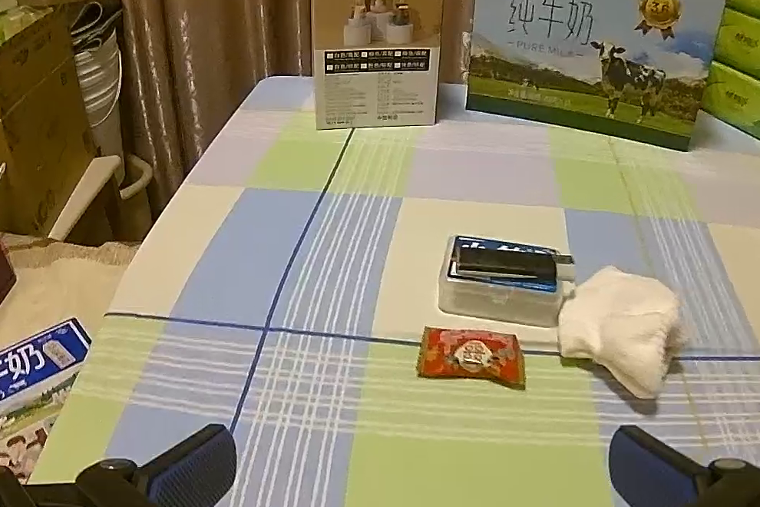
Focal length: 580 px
Could you check which is nearer to the camera, the cardboard box @ (36, 127) or the red snack packet @ (449, 352)?
Pretty sure it's the red snack packet.
What length does the red snack packet @ (449, 352) have in cm?
Probably 6.6 centimeters.
